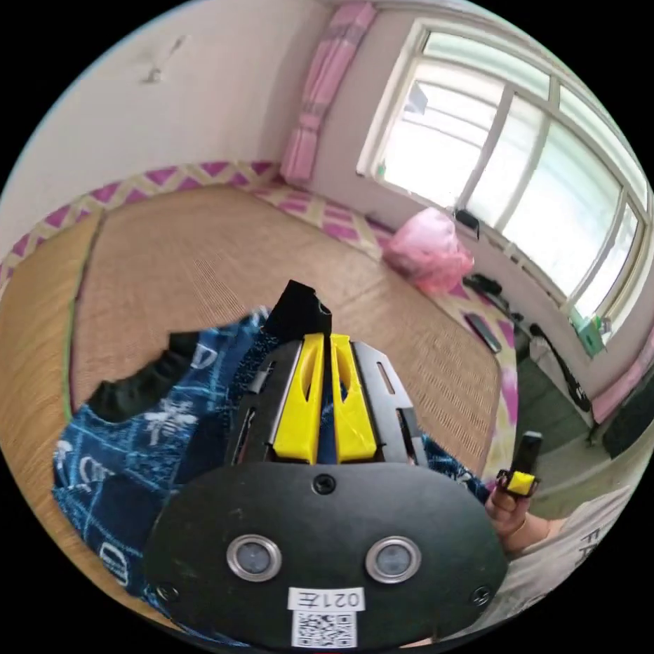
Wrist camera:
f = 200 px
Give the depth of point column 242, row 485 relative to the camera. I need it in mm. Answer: 43 mm.
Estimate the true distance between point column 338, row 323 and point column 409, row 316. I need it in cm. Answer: 23.3 cm.
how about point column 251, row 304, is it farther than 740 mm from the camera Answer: No.
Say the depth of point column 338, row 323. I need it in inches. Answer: 17.8 in.
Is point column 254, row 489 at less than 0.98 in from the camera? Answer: No.
